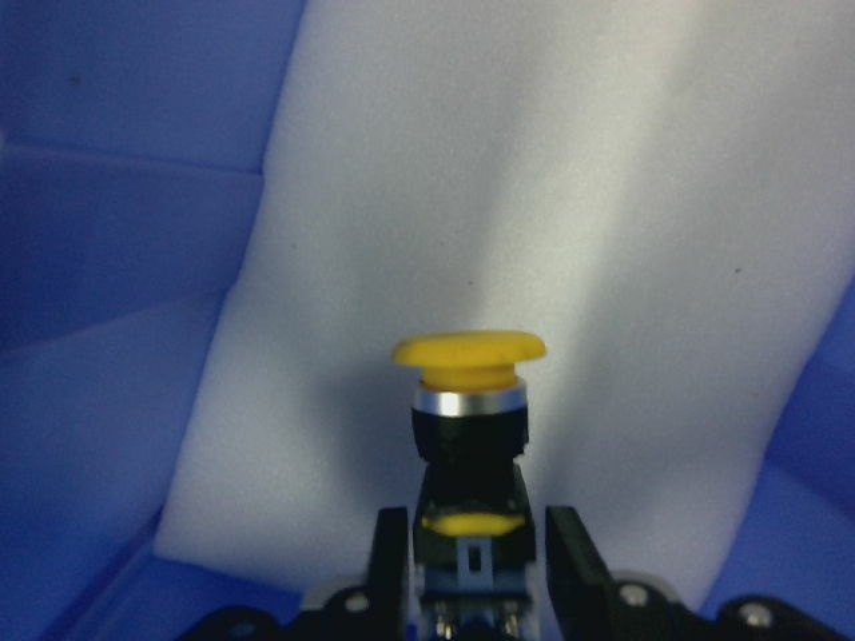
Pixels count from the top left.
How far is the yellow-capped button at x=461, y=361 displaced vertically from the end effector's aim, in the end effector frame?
You need 5 centimeters up.

